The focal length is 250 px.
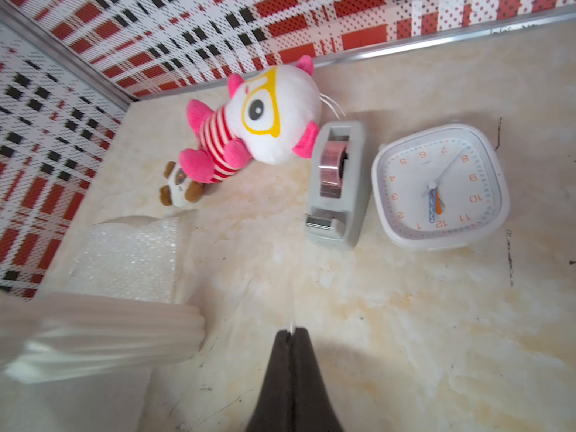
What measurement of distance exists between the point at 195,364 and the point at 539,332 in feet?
1.056

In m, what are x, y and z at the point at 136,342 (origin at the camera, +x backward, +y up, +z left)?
(-0.232, -0.109, 0.140)

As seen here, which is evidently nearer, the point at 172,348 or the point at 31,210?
the point at 172,348

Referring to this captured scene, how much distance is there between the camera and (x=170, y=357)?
0.271m

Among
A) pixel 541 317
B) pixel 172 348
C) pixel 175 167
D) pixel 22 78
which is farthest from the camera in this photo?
pixel 22 78

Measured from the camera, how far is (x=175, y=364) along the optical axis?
308 mm

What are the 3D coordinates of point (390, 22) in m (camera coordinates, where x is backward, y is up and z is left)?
(-0.333, 0.246, -0.140)

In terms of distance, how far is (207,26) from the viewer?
1.385 feet

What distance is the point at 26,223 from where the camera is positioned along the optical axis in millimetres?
562

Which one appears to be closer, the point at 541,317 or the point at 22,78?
the point at 541,317

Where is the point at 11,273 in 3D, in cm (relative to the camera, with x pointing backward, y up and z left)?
(-55.2, -11.8, 60.9)

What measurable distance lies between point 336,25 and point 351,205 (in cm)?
28.0

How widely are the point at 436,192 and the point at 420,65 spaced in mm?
187

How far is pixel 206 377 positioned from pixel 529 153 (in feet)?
1.242

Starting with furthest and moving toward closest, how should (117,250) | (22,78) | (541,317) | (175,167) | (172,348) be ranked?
(22,78) > (117,250) > (175,167) > (172,348) > (541,317)

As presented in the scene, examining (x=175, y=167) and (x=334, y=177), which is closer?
(x=334, y=177)

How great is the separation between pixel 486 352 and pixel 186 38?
0.589 metres

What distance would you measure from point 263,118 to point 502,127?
0.755 ft

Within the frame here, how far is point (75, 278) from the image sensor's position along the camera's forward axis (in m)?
0.481

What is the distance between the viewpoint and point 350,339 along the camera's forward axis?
228 mm

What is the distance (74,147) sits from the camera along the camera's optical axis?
61.6 centimetres

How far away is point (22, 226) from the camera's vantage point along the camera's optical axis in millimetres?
557

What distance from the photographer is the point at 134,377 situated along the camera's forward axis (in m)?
0.329
